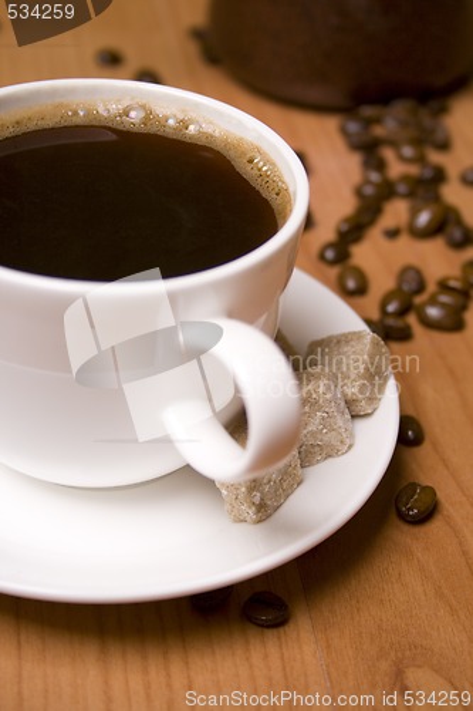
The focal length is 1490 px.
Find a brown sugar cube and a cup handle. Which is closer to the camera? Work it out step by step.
Brown sugar cube: at (260, 488), depth ≈ 33.0 cm
Cup handle: at (259, 404), depth ≈ 28.9 cm
Depths: 28.9 < 33.0
Answer: cup handle
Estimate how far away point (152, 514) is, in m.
0.34
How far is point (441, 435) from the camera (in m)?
0.40
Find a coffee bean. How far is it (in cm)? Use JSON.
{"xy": [266, 609], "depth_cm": 33.7}
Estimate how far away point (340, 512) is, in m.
0.33
